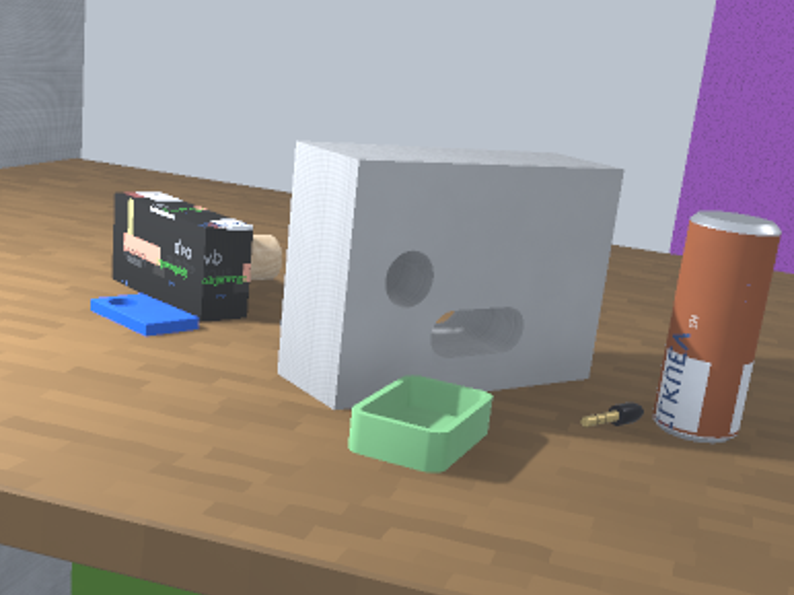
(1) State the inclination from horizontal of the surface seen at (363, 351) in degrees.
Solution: approx. 90 deg
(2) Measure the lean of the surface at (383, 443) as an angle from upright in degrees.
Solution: approx. 0 deg
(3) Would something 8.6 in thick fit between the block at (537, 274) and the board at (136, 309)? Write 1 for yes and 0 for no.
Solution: 0
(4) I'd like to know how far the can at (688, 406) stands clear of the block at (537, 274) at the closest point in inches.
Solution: approx. 2.9 in
